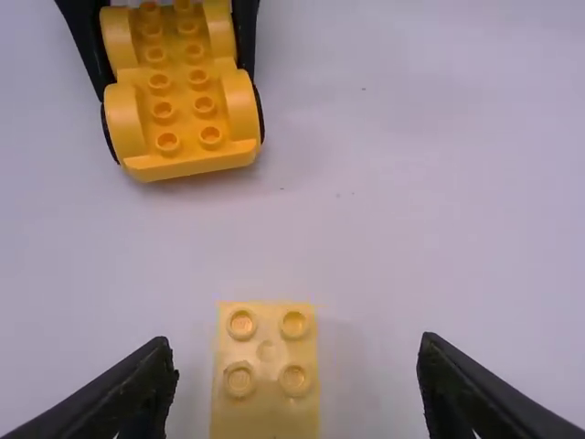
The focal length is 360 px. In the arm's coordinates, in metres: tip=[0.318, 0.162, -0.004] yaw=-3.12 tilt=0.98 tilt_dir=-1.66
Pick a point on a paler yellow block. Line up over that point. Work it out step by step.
Paler yellow block: pixel (265, 398)
Spot straight below the gripper: (289, 363)
Gap right in the picture ≈ -0.007 m
Gap up in the picture ≈ -0.010 m
Picture right, in the arm's axes = (cos(yaw), sin(yaw)) = (cos(-3.12), sin(-3.12)) = (-1.000, -0.022)
Picture up, in the arm's axes = (-sin(yaw), cos(yaw)) = (0.022, -1.000)
Move = gap right × picture right + gap up × picture up = -0.007 × (-1.000, -0.022) + (-0.010) × (0.022, -1.000) = (0.007, 0.010) m
Goal = tip + move = (0.318, 0.162) + (0.007, 0.010) = (0.325, 0.172) m
Distance to move = √(0.007² + 0.010²) = 0.012 m
Lined up before the move (within 0.02 m)? 0.012 < 0.02, so yes
